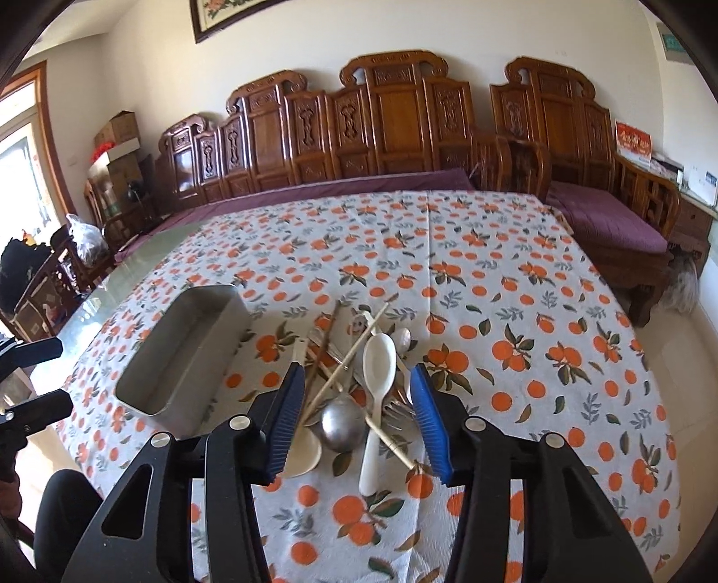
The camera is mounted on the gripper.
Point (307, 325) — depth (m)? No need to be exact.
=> ~0.35 meters
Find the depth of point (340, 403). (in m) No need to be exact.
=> ~0.24 meters
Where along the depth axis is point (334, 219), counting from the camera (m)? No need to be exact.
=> ~0.60 meters
